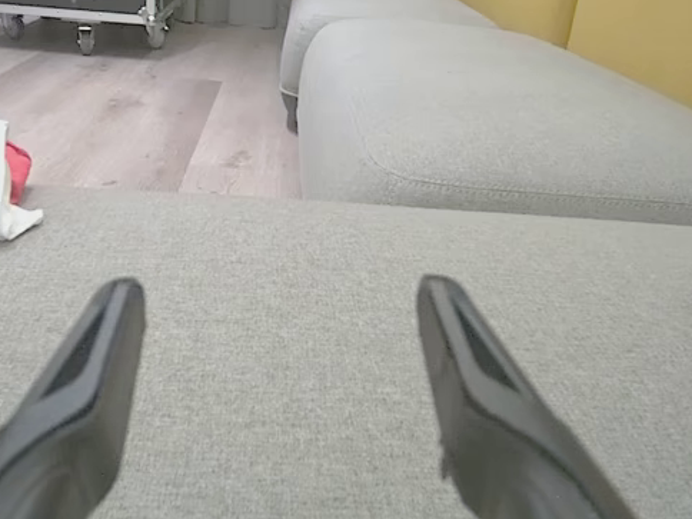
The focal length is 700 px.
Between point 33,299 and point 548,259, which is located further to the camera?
point 548,259

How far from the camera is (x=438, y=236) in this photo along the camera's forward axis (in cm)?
45.5

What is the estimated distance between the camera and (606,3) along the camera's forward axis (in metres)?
1.551

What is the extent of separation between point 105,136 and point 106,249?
4.852 ft

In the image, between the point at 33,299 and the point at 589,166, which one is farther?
the point at 589,166

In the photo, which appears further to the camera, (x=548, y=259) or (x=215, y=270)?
(x=548, y=259)

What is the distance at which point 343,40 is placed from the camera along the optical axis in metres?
1.366

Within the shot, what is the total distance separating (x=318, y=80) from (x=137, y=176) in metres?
0.506

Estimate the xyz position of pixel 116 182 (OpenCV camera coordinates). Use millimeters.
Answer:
(-497, -168, 1471)

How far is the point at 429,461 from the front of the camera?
26.3 cm

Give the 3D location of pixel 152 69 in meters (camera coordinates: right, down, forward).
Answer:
(-0.698, -0.688, 2.453)

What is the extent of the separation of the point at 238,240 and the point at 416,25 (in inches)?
45.98

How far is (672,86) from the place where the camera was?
1.257 meters

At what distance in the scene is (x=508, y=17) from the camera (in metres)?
2.087

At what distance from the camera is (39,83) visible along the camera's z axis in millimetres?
2137

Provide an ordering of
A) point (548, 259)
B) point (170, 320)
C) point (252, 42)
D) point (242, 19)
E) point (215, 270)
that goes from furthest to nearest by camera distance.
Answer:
point (242, 19) → point (252, 42) → point (548, 259) → point (215, 270) → point (170, 320)

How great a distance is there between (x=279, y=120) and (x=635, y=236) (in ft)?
5.426

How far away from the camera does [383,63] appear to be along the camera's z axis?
1.103 metres

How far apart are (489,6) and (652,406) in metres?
2.195

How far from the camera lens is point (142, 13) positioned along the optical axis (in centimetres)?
252.3

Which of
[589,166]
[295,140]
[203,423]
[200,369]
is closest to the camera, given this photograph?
[203,423]

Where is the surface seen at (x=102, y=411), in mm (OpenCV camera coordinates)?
(-28, 17, 78)

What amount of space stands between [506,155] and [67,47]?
2.398 meters
